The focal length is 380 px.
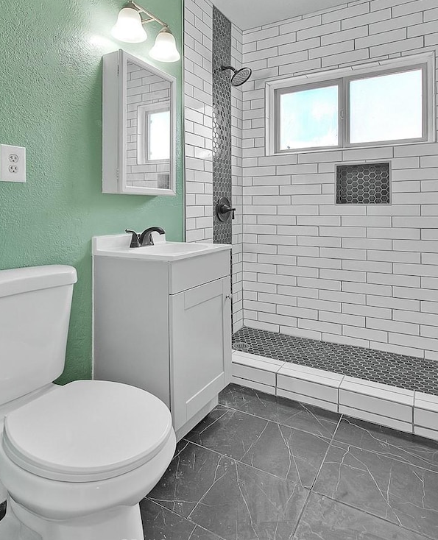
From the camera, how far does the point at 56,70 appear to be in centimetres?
157

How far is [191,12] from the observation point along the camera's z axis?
2.42 meters

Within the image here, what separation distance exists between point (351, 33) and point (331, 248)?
60.0 inches

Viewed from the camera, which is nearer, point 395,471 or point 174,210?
point 395,471

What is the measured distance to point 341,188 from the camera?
2.83m

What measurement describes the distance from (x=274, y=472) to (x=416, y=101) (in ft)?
8.18

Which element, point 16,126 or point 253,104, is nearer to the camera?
point 16,126

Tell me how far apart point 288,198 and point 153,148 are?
133cm

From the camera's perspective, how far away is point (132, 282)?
1698mm

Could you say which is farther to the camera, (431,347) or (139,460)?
(431,347)

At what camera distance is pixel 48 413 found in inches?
48.2

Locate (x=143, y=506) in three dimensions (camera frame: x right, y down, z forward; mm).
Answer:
(-288, 898, 1464)

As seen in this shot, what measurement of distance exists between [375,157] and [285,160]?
647mm

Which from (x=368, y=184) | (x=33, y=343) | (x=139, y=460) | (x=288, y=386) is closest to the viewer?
(x=139, y=460)

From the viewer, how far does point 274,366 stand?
2.40 m

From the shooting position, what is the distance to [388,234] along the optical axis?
2671mm

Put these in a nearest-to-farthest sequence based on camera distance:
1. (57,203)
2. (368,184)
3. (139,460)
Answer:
(139,460), (57,203), (368,184)

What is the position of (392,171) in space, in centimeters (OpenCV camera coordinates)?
(119, -67, 262)

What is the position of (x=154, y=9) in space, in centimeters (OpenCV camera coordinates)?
(-36, -147, 212)

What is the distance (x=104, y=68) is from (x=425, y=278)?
232cm

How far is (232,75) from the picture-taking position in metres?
2.89

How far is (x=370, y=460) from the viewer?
174 cm

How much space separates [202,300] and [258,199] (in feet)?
5.08
